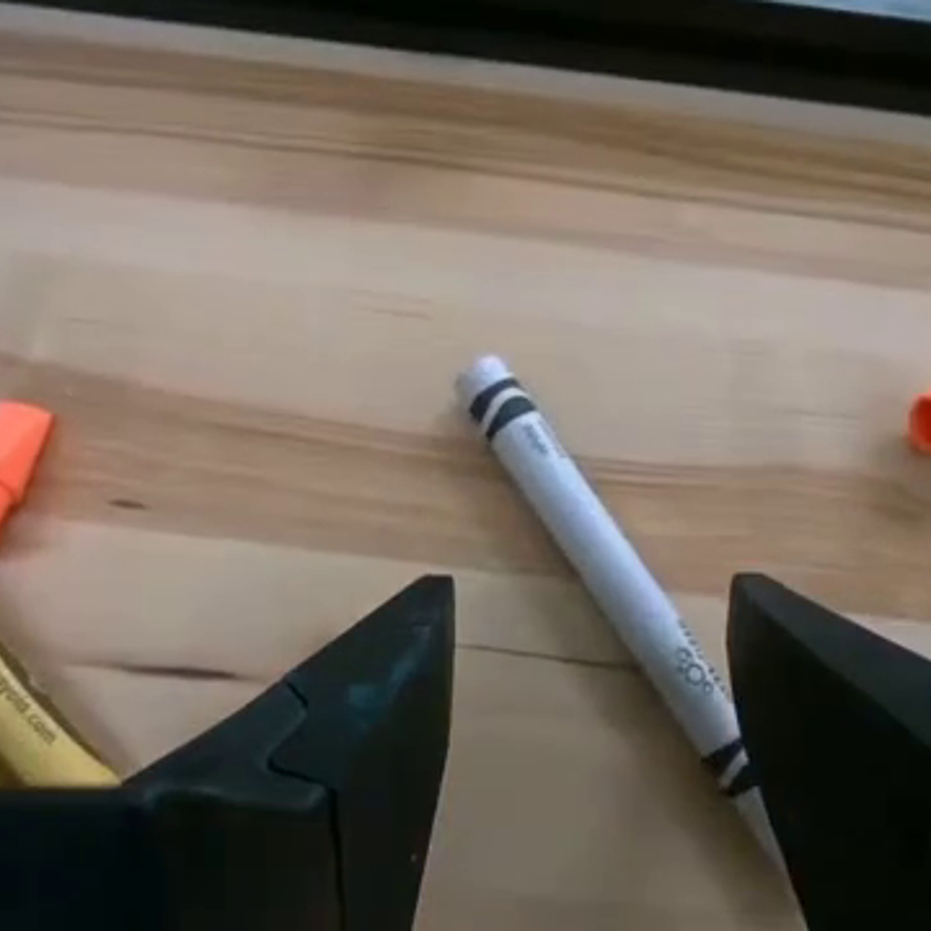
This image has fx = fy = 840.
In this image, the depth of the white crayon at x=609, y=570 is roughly 0.12 m.
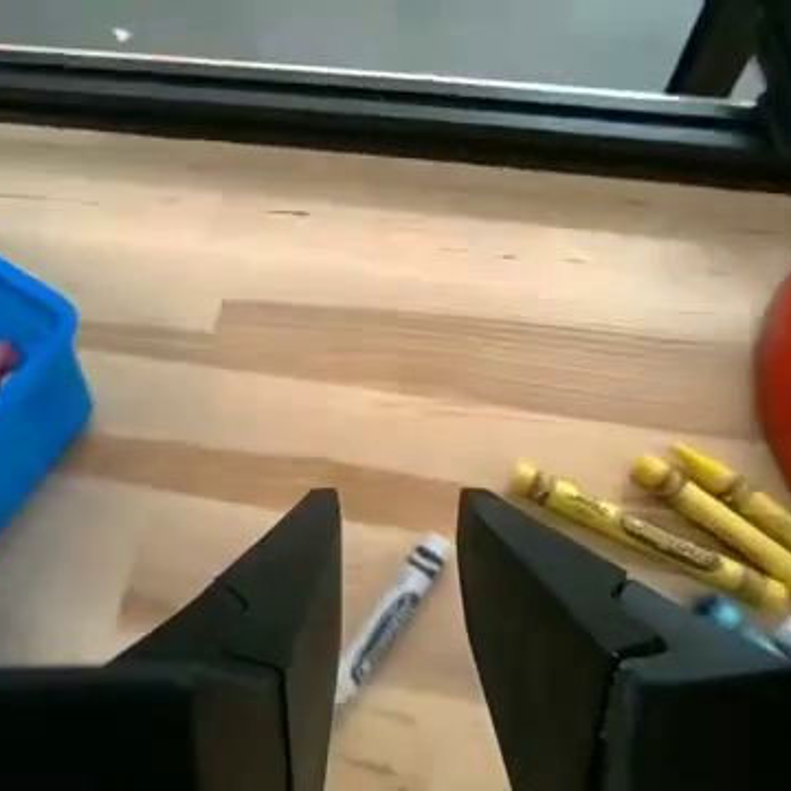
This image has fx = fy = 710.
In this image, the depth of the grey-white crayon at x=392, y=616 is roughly 0.20 m.
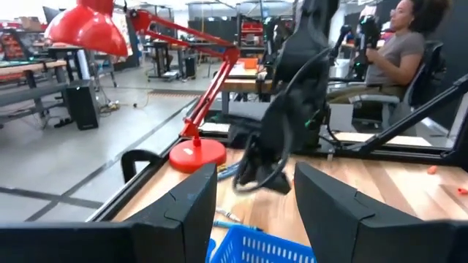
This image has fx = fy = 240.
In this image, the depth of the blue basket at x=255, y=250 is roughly 0.33 m.
